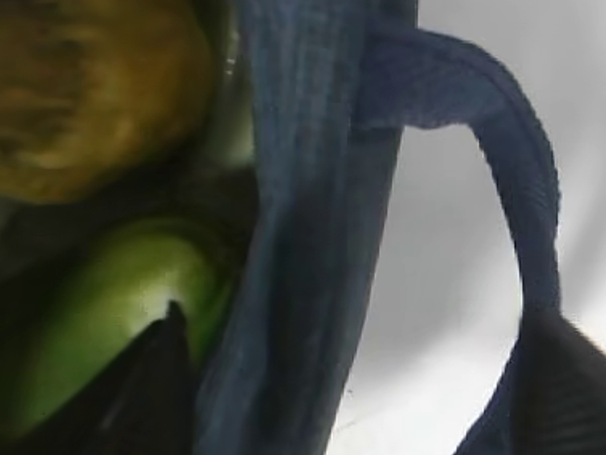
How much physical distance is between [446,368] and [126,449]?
8.22 inches

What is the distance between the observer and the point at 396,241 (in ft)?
0.98

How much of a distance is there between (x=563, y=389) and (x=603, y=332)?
0.690 feet

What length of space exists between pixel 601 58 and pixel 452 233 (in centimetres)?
8.8

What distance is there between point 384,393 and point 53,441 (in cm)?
21.9

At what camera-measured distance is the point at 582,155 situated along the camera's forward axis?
0.29 metres

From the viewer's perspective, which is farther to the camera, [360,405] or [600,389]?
[360,405]

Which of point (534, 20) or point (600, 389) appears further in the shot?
point (534, 20)

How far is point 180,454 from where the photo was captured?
0.380 feet

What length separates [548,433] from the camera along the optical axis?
0.10 m

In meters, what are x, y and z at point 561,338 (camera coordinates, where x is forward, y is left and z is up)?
(0.106, -0.035, -0.015)

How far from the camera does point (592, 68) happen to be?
293 millimetres

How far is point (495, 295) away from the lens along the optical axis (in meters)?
0.28

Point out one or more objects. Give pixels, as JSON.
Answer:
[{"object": "pear", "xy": [49, 61]}, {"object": "cucumber", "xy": [79, 332]}, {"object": "padded loop handle", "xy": [536, 219]}]

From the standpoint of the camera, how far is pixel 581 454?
0.297ft

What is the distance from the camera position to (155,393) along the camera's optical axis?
10.2cm

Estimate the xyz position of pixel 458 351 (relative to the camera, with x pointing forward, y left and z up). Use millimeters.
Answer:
(285, -57, -45)
